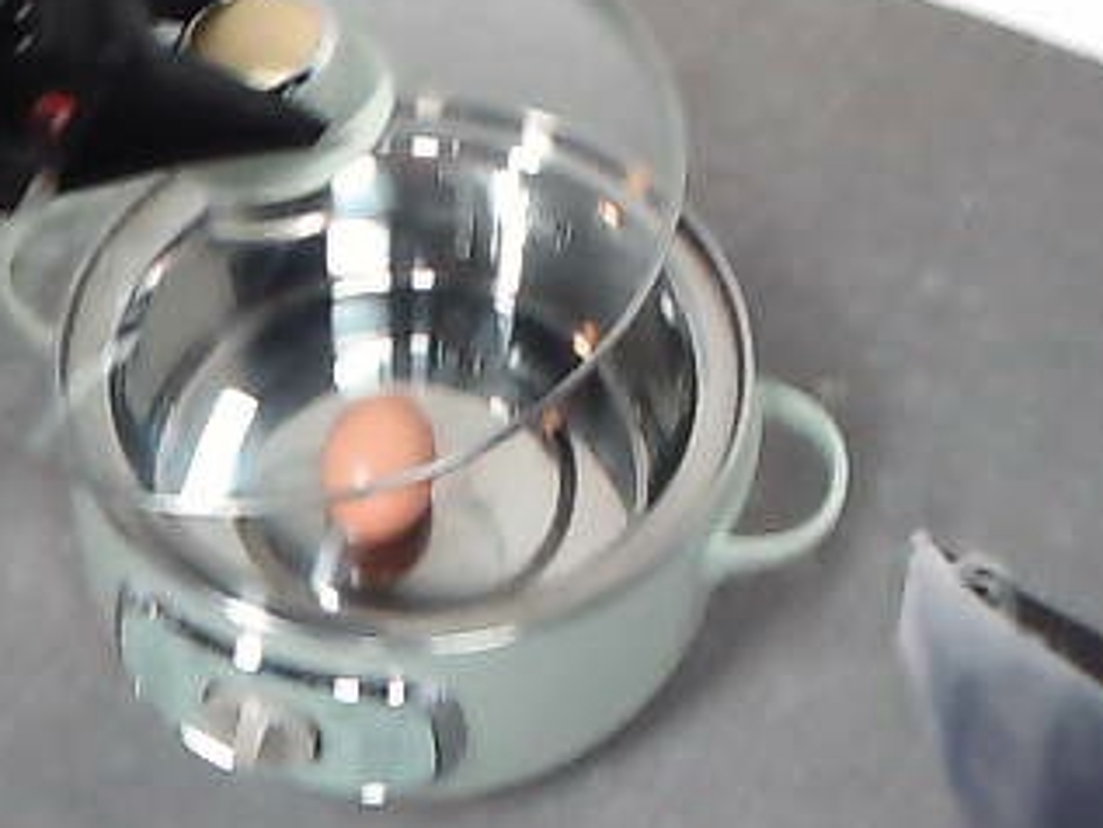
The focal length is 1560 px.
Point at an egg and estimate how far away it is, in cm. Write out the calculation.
Pixel: (381, 440)
Opposite edges: (379, 394), (379, 544)
Size in the image = 544 - 394 = 150 px
True size ≈ 5.5 cm
Distance = focal length · true size / size in the image = 1560 · 5.5 / 150 = 57.2 cm
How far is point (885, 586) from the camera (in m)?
0.627
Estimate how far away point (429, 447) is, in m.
0.570
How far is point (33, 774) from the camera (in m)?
0.577
